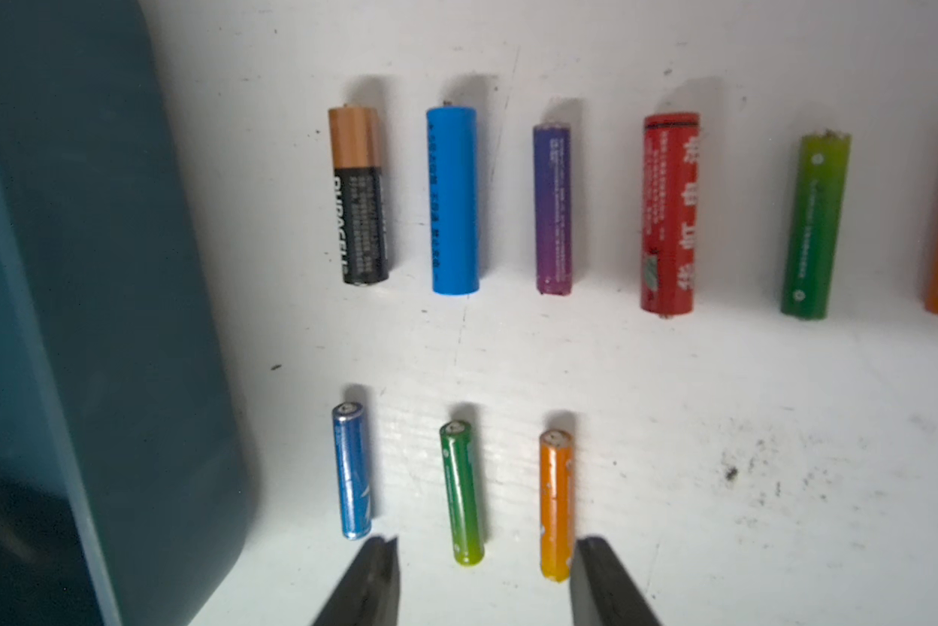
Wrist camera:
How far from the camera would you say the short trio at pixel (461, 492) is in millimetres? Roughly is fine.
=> 160 millimetres, roughly.
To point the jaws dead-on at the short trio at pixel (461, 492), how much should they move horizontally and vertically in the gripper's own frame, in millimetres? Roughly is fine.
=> Move the gripper 4 millimetres left and 40 millimetres down.
